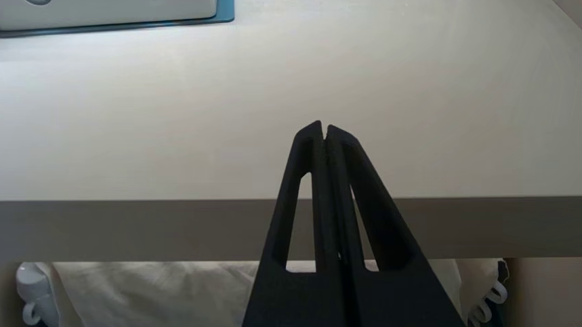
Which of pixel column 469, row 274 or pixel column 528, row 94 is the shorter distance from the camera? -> pixel column 528, row 94
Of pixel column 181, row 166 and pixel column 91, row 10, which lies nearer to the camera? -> pixel column 181, row 166
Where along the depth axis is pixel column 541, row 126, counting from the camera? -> 0.409 metres
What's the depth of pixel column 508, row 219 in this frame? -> 0.371 metres
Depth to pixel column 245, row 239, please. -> 0.385 metres
